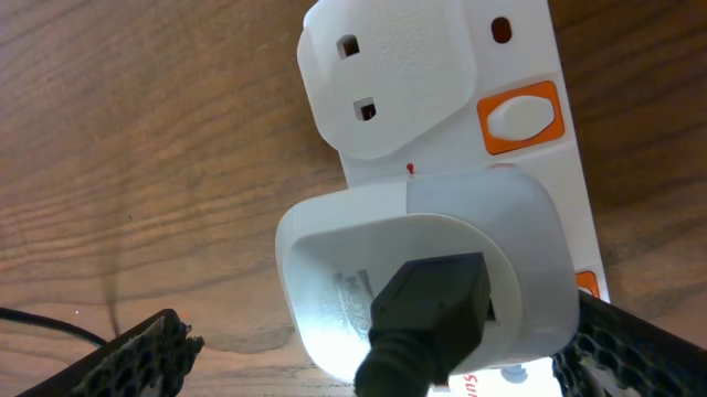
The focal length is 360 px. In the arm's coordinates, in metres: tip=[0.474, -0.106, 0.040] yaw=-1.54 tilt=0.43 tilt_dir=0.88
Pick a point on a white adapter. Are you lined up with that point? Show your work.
White adapter: at (333, 265)
Spot straight below the gripper: (349, 328)
Gap right in the image: about -0.002 m
Gap up in the image: about 0.020 m
Image right, in the arm's axes = (cos(yaw), sin(yaw)) = (cos(-1.54), sin(-1.54)) = (0.031, -1.000)
Image up, in the arm's axes = (-sin(yaw), cos(yaw)) = (1.000, 0.031)
Move = gap right * image right + gap up * image up = -0.002 * (0.031, -1.000) + 0.020 * (1.000, 0.031) = (0.020, 0.003) m
New position = tip + move = (0.474, -0.106) + (0.020, 0.003) = (0.494, -0.103) m
Distance to move = sqrt(0.020^2 + 0.003^2) = 0.02022 m
Lined up (within 0.02 m)? 0.02022 >= 0.02, so no
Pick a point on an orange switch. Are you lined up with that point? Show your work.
Orange switch: at (519, 115)
Spot straight below the gripper: (349, 328)
Gap right in the image: about 0.039 m
Gap up in the image: about 0.056 m
Image right, in the arm's axes = (cos(yaw), sin(yaw)) = (cos(-1.54), sin(-1.54)) = (0.031, -1.000)
Image up, in the arm's axes = (-sin(yaw), cos(yaw)) = (1.000, 0.031)
Move = gap right * image right + gap up * image up = 0.039 * (0.031, -1.000) + 0.056 * (1.000, 0.031) = (0.057, -0.037) m
New position = tip + move = (0.474, -0.106) + (0.057, -0.037) = (0.531, -0.143) m
Distance to move = sqrt(0.057^2 + (-0.037)^2) = 0.068 m
Lined up (within 0.02 m)? 0.068 >= 0.02, so no
